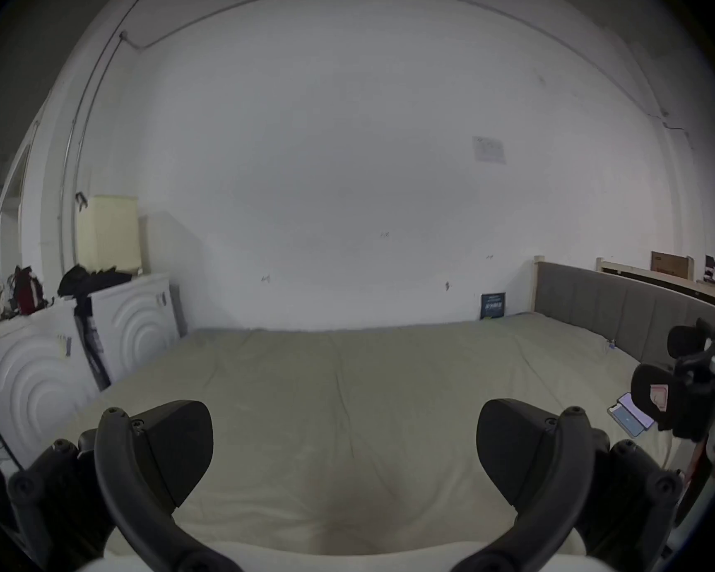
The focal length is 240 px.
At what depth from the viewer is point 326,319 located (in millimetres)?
1241

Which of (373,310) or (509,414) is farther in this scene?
(373,310)

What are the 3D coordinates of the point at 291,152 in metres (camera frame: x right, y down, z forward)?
(-0.343, -0.708, 1.084)

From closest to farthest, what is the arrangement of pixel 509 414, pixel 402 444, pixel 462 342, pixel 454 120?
pixel 509 414 < pixel 402 444 < pixel 462 342 < pixel 454 120

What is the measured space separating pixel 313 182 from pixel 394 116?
0.586 meters

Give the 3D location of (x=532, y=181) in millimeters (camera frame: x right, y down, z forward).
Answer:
(1111, -657, 1132)

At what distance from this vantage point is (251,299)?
1.215 m

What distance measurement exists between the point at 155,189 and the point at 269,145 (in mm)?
850

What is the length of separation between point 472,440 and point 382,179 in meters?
1.148

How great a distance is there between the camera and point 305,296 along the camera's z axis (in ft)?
3.999

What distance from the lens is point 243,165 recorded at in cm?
108.4

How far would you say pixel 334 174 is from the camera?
1.115 m

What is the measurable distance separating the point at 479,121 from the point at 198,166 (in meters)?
1.688

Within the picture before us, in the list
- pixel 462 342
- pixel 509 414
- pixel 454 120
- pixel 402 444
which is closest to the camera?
pixel 509 414

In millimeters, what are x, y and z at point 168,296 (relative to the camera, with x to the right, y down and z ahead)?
(-1072, 59, 1056)

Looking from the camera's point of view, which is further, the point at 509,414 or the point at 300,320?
the point at 300,320

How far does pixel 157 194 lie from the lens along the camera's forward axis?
1.079 m

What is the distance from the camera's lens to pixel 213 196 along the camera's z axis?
1108 millimetres

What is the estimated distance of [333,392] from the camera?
0.636 metres

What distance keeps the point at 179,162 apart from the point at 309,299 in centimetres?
120.7

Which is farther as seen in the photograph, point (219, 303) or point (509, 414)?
point (219, 303)

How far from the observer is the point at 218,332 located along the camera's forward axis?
1.069 m

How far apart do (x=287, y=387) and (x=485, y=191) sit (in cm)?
135.2
